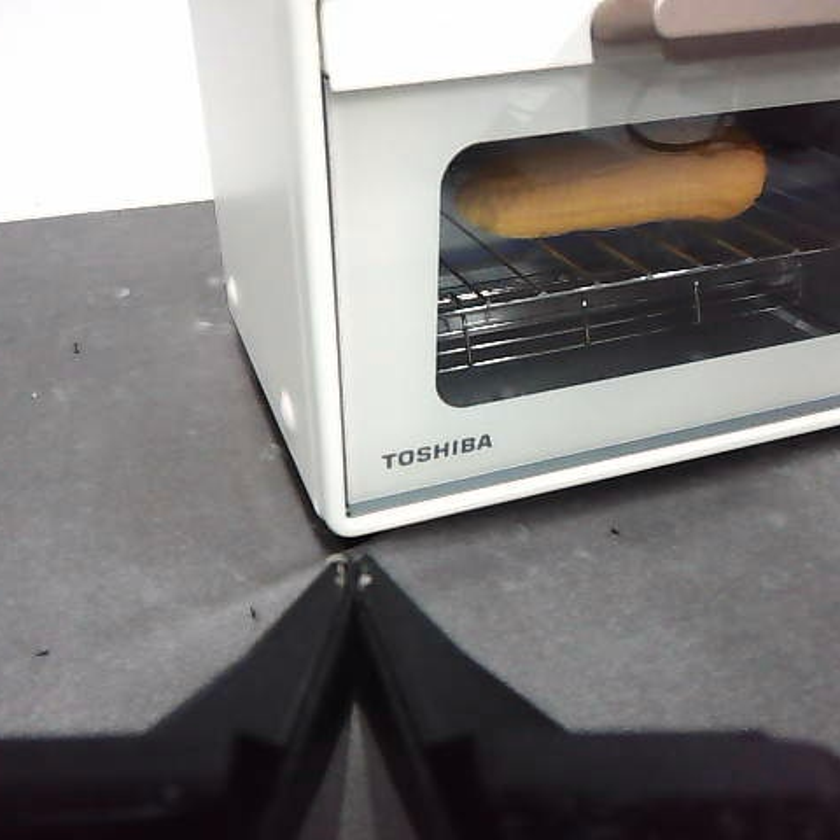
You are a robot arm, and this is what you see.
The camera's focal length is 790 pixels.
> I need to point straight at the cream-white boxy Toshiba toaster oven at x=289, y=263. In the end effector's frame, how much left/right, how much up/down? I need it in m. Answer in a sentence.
Move the gripper 0.020 m to the left and 0.032 m up.
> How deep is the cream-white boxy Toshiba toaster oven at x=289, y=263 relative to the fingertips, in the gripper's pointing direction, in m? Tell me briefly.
Approx. 0.136 m.
